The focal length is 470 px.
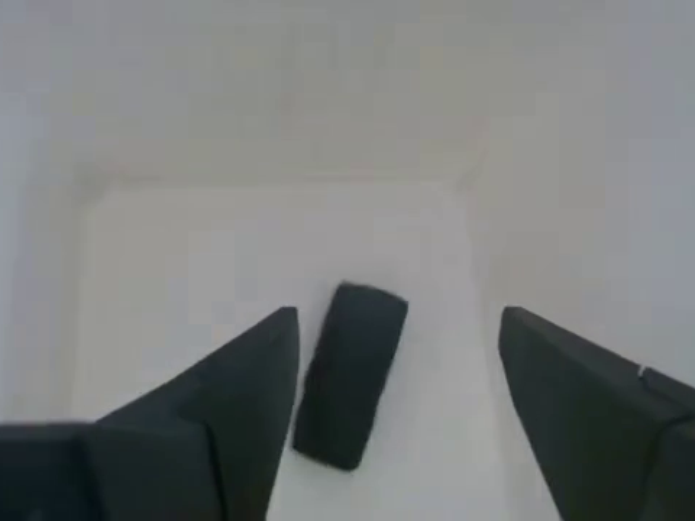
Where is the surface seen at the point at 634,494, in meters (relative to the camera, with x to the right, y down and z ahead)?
(0.038, 0.031, 0.061)

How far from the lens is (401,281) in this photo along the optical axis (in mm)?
309

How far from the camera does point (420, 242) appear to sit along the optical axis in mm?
318

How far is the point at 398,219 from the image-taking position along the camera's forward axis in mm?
321

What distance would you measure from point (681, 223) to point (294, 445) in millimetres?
210

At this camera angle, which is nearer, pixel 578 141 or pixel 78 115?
pixel 578 141

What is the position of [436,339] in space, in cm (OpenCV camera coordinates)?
(5.7, 5.1, 30.1)

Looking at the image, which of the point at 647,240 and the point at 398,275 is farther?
the point at 398,275

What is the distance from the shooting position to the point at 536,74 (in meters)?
0.22

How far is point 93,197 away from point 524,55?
0.873ft

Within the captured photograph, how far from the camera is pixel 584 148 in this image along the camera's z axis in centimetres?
20.5

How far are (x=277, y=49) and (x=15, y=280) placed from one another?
167 millimetres

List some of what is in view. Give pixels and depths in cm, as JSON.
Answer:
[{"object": "small dark block", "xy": [351, 372], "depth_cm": 26.6}]

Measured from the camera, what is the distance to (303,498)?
0.878 ft

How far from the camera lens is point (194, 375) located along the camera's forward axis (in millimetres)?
72

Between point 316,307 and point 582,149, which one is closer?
point 582,149

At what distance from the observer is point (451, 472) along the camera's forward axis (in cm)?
27.9

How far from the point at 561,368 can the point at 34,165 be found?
0.870ft
